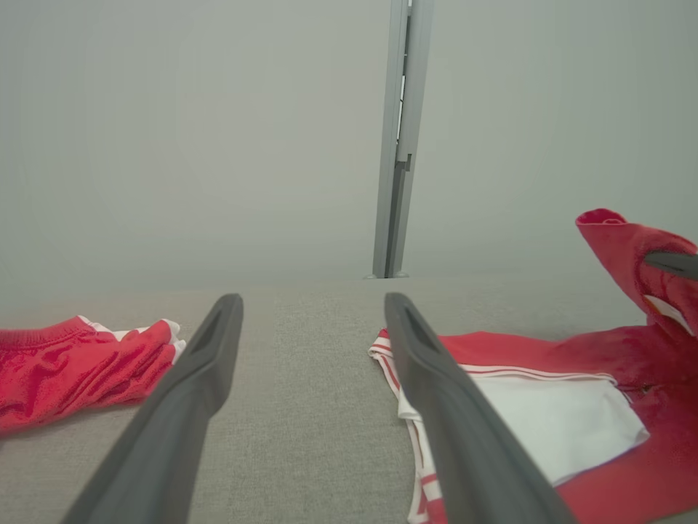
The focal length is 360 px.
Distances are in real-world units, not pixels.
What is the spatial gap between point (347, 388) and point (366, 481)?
0.078 metres

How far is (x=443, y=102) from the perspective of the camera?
704 millimetres

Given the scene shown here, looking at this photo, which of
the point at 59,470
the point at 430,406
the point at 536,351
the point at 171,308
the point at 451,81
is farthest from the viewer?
the point at 451,81

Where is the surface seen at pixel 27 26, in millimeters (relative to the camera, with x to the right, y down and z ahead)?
(-517, -382, 523)

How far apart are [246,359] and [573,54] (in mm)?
802

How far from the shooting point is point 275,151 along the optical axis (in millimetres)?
677

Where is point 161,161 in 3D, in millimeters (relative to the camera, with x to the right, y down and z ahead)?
(-350, -188, 643)

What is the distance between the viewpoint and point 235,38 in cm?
59.6

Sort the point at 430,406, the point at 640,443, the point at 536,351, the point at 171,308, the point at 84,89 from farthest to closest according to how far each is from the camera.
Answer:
the point at 84,89 > the point at 171,308 > the point at 536,351 > the point at 640,443 > the point at 430,406

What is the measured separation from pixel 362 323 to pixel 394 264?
461 millimetres

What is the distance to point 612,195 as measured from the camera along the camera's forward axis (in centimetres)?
84.2

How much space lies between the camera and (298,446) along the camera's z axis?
0.767 ft

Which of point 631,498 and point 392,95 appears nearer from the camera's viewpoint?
point 631,498

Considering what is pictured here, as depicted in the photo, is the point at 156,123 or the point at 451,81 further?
the point at 451,81

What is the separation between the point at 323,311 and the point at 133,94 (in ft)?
1.722

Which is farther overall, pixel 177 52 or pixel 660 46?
pixel 660 46

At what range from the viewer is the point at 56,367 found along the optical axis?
0.803 ft

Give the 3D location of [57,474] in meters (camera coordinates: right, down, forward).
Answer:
(-0.186, 0.136, 0.201)

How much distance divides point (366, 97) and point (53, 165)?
1.928 ft

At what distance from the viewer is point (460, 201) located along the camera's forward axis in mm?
790

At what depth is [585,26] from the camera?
689mm

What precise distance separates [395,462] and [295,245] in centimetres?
57.3

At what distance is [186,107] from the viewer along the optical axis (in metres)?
0.619
